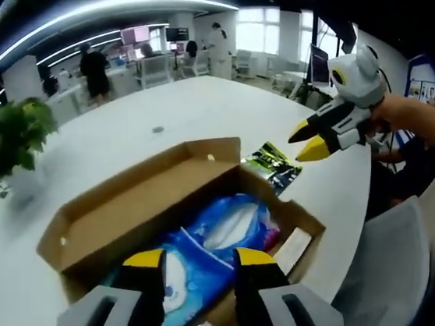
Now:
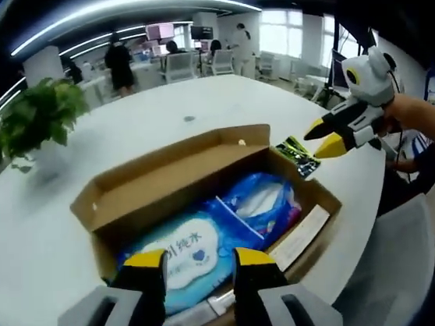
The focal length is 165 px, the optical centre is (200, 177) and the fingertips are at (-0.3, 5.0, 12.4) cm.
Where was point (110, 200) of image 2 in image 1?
[78, 231]
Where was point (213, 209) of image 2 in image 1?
[178, 241]
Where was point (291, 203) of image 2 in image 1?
[267, 224]
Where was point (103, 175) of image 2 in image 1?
[70, 203]
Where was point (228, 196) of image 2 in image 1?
[195, 225]
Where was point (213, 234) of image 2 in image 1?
[181, 268]
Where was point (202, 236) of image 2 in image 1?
[169, 272]
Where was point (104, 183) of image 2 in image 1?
[71, 213]
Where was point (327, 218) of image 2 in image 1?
[309, 242]
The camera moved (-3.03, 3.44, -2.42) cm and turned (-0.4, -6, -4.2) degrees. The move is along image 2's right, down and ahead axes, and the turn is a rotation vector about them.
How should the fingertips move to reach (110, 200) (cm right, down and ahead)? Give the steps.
In image 1: (78, 231)
Lens distortion: too large to triangulate
Estimated depth: about 24.0 cm
Right of the camera: about -14.7 cm
Down from the camera: about 3.7 cm
From the fingertips = (right, down, depth) - fingertips = (-14.7, 3.7, 24.0) - (-0.3, 5.0, 12.4) = (-14.4, -1.3, 11.6) cm
Between the fingers? no
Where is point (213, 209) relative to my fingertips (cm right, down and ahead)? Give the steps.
In image 1: (178, 241)
Lens distortion: too large to triangulate
Estimated depth: about 22.2 cm
Right of the camera = (x - centre x) * depth / focal length = (213 - 200) * 22.2 / 165 = 1.7 cm
Down from the camera = (y - centre y) * depth / focal length = (209 - 177) * 22.2 / 165 = 4.3 cm
From the fingertips = (right, down, depth) - fingertips = (1.7, 4.3, 22.2) - (-0.3, 5.0, 12.4) = (2.0, -0.7, 9.8) cm
Between the fingers? no
